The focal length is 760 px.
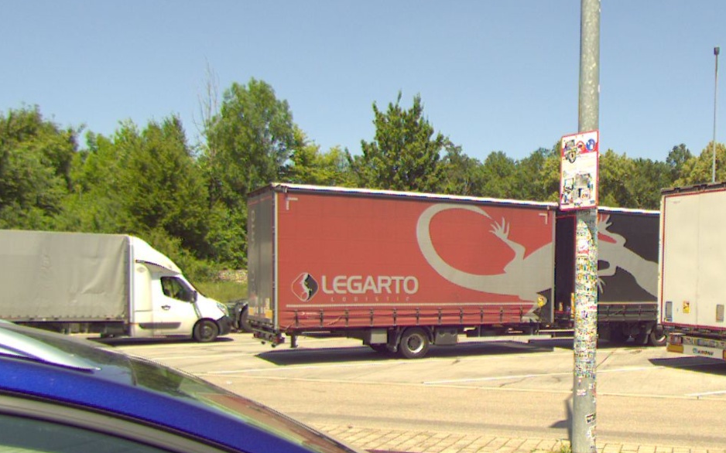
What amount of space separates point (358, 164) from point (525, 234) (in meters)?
27.0

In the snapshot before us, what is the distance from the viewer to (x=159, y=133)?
45896 mm

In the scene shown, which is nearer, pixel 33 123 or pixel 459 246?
pixel 459 246

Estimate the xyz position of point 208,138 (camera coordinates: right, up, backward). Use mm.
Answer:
(-8082, 4422, -43725)

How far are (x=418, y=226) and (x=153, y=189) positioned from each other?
2288 cm

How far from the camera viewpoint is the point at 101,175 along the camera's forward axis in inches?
1728

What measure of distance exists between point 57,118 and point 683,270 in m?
47.2

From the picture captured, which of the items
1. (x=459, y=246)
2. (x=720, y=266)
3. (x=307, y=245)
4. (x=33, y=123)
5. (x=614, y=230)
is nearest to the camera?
(x=720, y=266)

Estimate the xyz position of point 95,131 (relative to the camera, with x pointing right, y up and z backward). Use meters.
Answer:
(-15.26, 5.14, -48.50)

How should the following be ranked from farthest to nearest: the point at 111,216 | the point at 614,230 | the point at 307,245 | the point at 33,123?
the point at 33,123, the point at 111,216, the point at 614,230, the point at 307,245

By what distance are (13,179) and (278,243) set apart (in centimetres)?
2724

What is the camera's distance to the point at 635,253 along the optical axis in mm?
21826

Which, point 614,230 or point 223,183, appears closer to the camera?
point 614,230

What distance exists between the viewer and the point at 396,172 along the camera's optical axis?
4687 cm

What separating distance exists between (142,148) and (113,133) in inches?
321

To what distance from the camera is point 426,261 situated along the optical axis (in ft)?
63.1

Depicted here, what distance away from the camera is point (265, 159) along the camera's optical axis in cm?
4231

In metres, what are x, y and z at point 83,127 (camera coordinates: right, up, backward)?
(-15.83, 5.33, -48.25)

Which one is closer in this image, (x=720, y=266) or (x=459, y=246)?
(x=720, y=266)

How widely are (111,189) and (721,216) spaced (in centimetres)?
3388

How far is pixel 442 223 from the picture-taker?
63.8 ft

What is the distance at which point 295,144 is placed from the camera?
43.7 metres

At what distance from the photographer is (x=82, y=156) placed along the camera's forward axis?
47.2m
